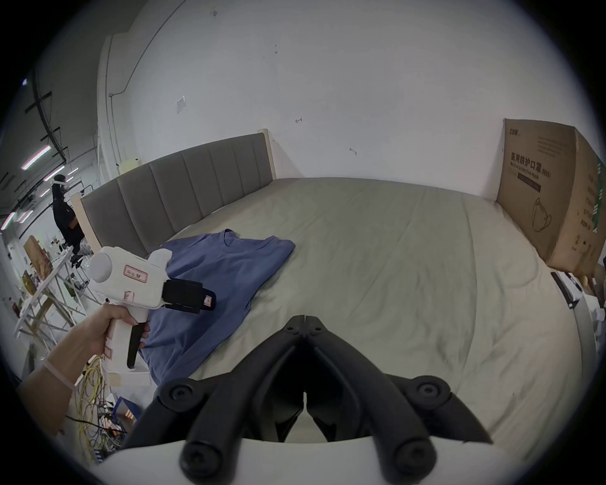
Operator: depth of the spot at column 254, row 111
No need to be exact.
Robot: 1.04 m
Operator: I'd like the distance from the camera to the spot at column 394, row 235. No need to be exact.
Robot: 0.45 m
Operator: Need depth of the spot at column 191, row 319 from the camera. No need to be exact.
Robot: 0.29 m
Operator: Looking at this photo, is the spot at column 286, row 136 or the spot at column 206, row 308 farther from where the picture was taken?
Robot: the spot at column 286, row 136
